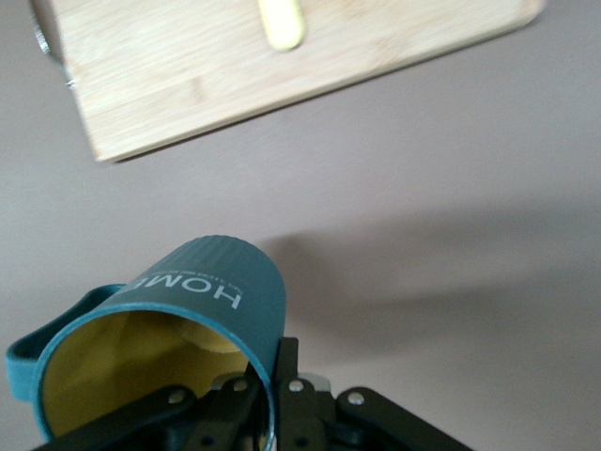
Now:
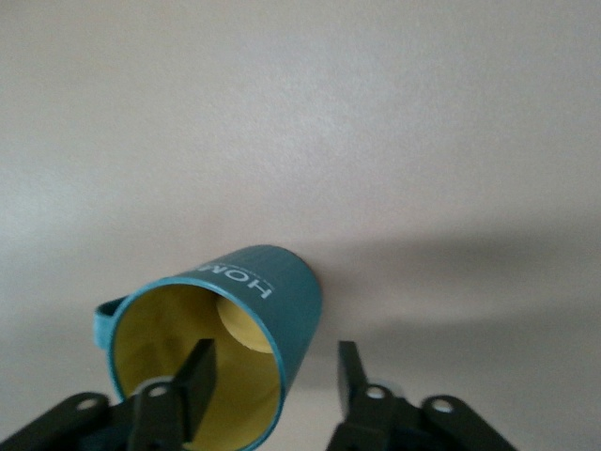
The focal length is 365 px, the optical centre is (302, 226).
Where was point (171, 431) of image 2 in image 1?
on the gripper
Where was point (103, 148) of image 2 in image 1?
out of view
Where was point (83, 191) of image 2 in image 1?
out of view
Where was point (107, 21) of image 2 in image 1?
out of view
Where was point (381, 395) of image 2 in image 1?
on the gripper
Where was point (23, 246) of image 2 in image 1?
out of view
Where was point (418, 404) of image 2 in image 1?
on the gripper
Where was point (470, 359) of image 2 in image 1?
out of view
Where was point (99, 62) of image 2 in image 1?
out of view
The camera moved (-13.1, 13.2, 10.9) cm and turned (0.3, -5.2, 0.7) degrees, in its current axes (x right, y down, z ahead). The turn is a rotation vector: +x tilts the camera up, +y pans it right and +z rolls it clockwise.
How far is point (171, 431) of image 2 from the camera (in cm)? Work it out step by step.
In image 1: it moves with the camera, so can't triangulate
Depth by eye: about 9.0 cm
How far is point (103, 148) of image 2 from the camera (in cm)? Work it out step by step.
In image 1: out of view, so can't triangulate
Depth by eye: about 25.4 cm
